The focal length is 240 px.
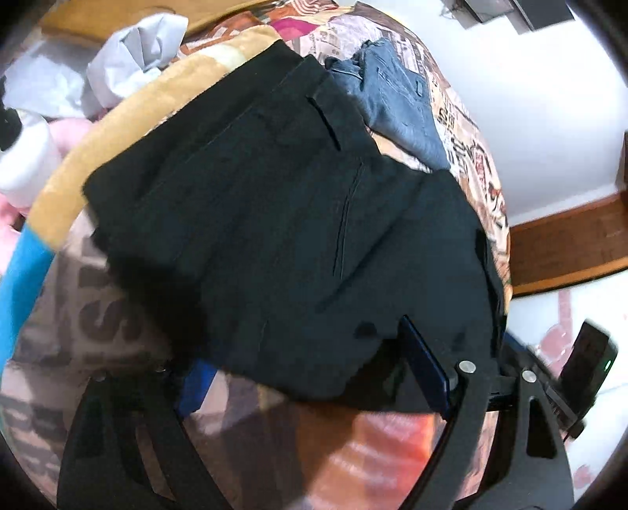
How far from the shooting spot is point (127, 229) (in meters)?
0.071

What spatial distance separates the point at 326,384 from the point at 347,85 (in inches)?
12.24

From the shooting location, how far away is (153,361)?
2.87 inches

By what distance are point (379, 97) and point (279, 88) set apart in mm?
244

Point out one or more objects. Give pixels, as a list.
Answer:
- bottle (24,157)

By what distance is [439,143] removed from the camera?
355 mm

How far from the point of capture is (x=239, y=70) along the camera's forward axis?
0.333 ft

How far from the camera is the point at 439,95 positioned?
48.7cm

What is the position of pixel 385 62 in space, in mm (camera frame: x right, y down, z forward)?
(131, -358, 334)

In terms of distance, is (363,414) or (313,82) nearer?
(363,414)

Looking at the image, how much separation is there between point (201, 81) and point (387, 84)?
37.5 cm

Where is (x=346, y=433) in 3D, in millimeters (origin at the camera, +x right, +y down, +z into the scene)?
(16, 93, 99)

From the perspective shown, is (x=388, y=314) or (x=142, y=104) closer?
(x=142, y=104)

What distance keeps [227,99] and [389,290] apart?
13.8 cm

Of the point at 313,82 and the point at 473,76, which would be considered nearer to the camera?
the point at 313,82

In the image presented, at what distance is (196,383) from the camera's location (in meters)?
0.067

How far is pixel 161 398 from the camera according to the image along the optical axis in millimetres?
52

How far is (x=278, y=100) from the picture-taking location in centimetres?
11.3
